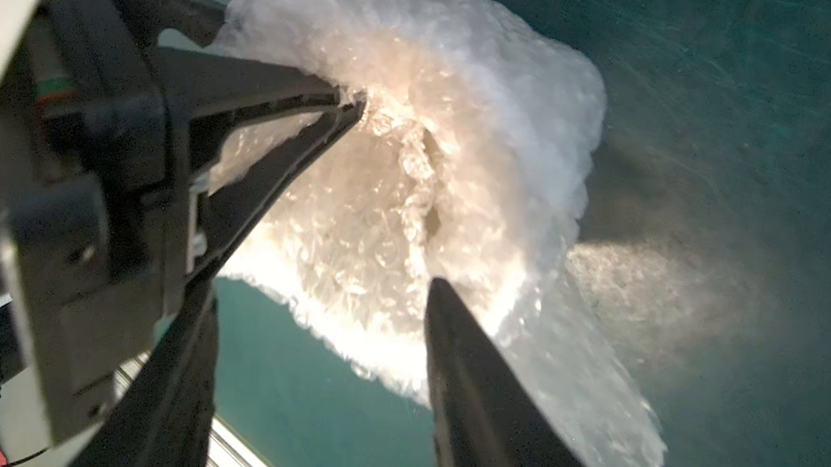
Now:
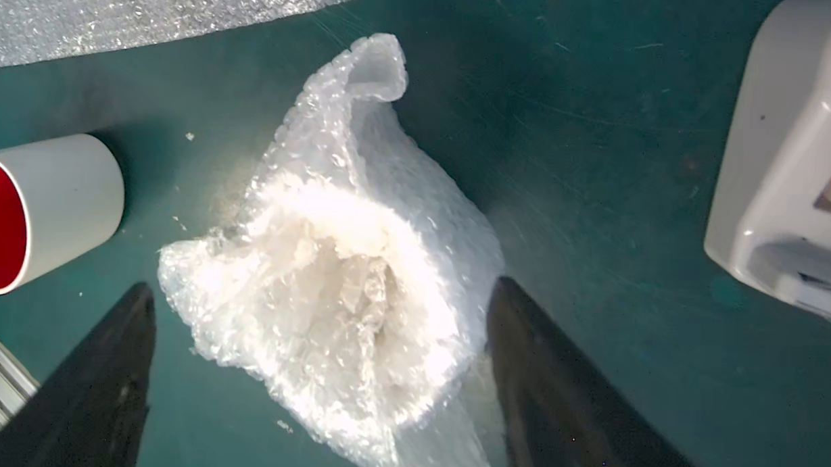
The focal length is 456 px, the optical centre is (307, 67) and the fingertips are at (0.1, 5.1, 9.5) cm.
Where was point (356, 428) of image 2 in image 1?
[408, 345]
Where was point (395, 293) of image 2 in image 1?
[439, 160]
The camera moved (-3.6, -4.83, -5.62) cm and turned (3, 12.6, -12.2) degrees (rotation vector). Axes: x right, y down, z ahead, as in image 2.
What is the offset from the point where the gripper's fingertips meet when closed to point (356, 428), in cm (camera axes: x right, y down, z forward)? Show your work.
Match in image 1: (408, 345)
Lens distortion: small
Without the rotation = (408, 345) rotated by (-3, -12.6, 12.2) degrees = (244, 381)
Disparity in x = 244 - 356 = -112 px
Pixels from centre = 244 - 307 = -63 px
Depth = (focal length * move right - pixels from centre * move ahead) / disparity = (456 * (-3.6) - (-63) * (-5.62)) / (-112) = (-1641.6 - 354.06) / (-112) = -1995.66 / (-112) = 17.8 cm
Right of the camera: about 1.9 cm
Down from the camera: about 13.2 cm
Offset = (right, down, depth) - fingertips = (1.9, 13.2, 17.8) - (0.1, 5.1, 9.5) = (1.8, 8.1, 8.3) cm
Would the fingertips close on that exact spot? no
